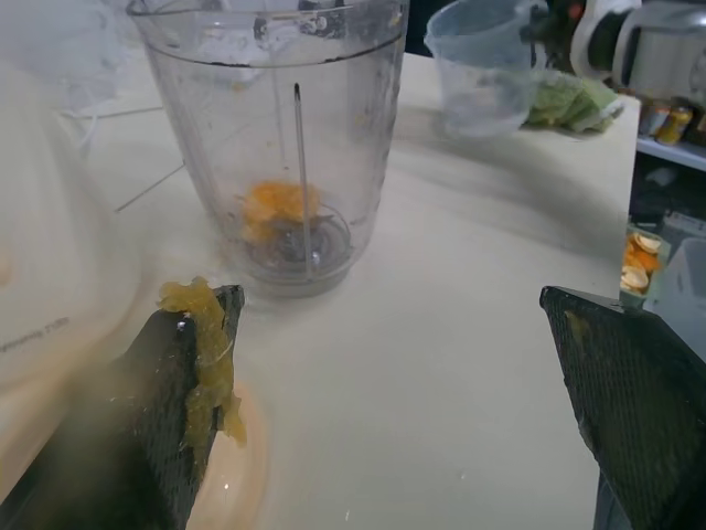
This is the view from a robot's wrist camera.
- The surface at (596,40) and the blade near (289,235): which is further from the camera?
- the surface at (596,40)
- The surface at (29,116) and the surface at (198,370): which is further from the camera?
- the surface at (29,116)
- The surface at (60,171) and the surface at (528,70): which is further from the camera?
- the surface at (528,70)
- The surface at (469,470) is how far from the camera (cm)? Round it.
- About 21 centimetres.
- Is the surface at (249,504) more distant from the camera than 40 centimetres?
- Nope.
